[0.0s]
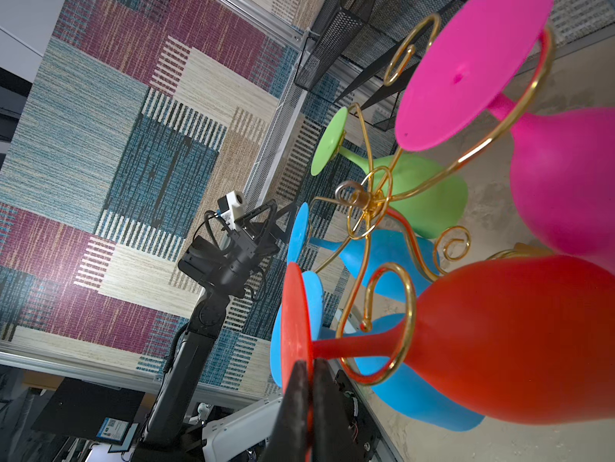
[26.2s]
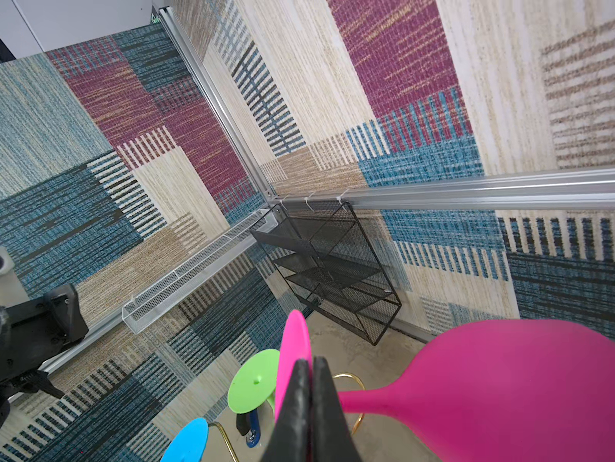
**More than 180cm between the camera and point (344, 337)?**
no

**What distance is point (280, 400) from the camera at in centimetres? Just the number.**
10.3

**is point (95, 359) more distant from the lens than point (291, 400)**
yes

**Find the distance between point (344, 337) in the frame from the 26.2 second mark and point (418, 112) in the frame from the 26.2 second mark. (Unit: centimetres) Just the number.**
60.7

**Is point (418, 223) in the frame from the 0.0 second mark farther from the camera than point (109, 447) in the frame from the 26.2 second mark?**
no

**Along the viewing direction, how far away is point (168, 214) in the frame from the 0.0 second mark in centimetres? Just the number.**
73.8

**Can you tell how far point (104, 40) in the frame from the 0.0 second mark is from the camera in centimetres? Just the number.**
64.2

